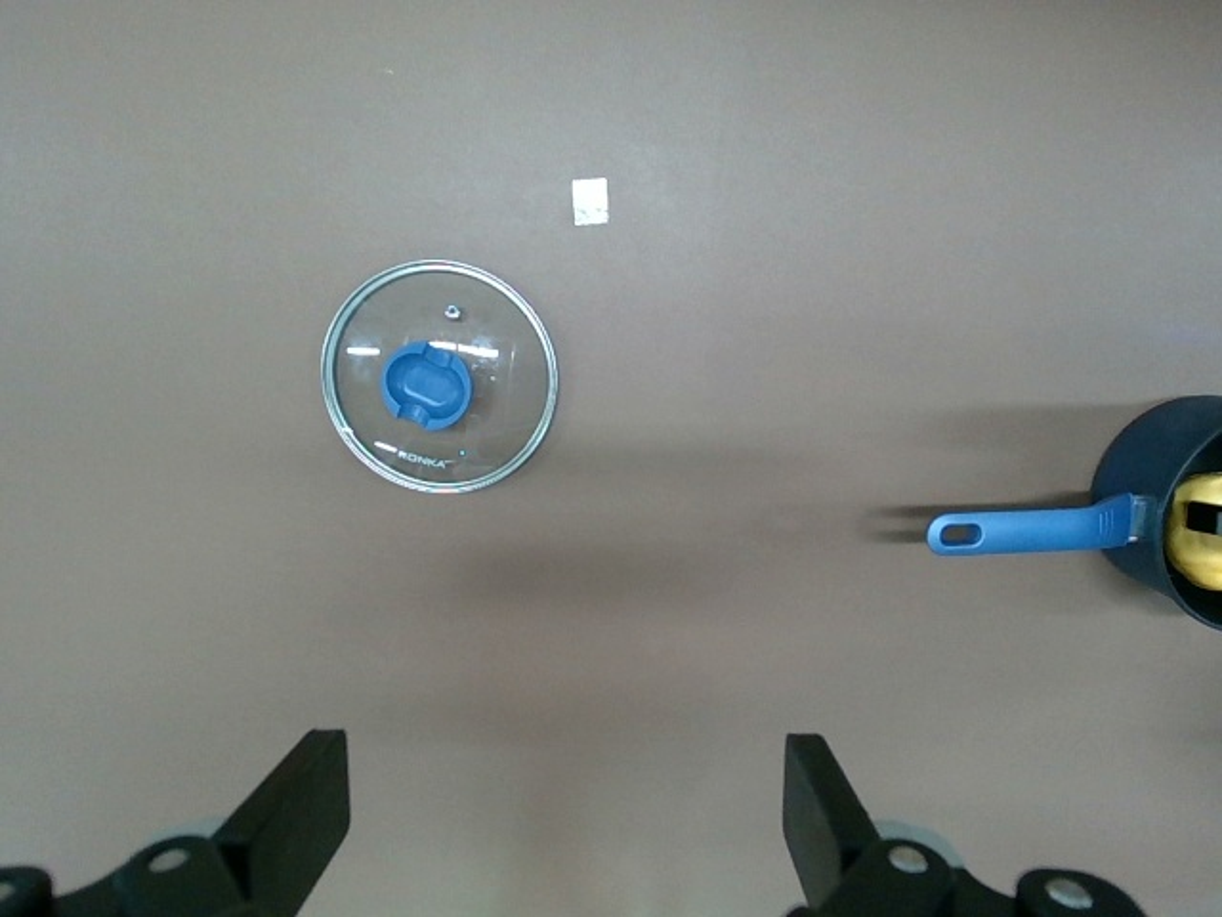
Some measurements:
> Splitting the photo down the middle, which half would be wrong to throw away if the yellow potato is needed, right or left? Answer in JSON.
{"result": "right"}
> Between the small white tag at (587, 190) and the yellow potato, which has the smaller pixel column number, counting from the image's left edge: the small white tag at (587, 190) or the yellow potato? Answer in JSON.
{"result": "the small white tag"}
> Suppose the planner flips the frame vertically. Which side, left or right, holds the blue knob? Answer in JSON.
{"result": "left"}
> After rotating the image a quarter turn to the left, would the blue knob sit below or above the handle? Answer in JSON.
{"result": "below"}
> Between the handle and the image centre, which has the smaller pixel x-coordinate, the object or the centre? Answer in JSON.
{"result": "the centre"}
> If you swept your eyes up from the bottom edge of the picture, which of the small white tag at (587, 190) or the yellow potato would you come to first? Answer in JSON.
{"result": "the yellow potato"}
